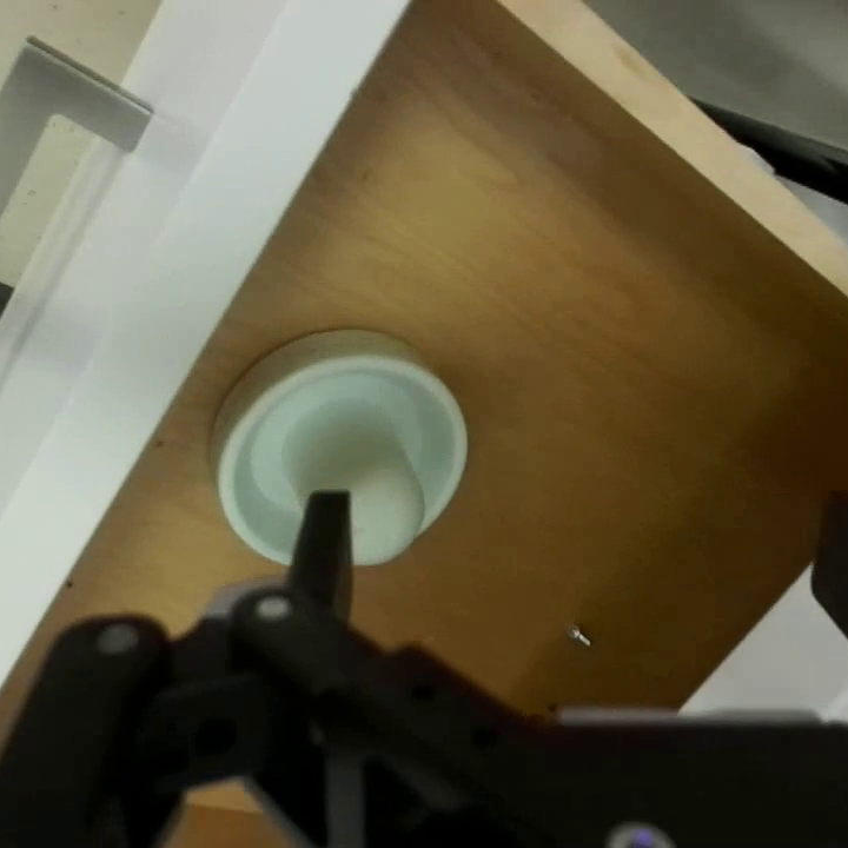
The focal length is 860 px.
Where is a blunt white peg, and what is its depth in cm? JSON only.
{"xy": [388, 504], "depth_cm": 31.6}
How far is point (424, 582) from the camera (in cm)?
41.8
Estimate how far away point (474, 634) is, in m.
0.45
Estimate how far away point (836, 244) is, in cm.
27.0
